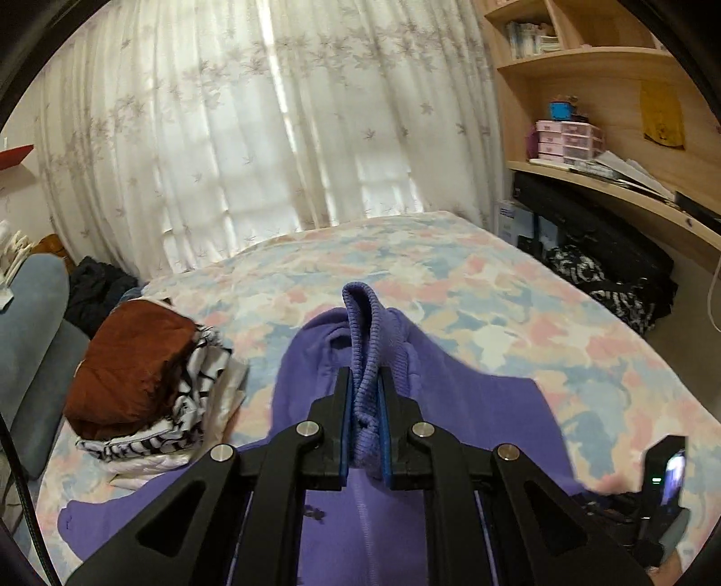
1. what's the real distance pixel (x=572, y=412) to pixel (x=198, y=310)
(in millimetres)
929 millimetres or so.
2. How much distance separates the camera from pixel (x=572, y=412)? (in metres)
I'd estimate 0.307 metres.
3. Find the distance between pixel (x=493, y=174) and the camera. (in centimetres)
The camera is 105.9 centimetres from pixel (x=493, y=174).
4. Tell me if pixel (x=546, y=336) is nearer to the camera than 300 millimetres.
No
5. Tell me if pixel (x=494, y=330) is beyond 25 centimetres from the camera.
Yes
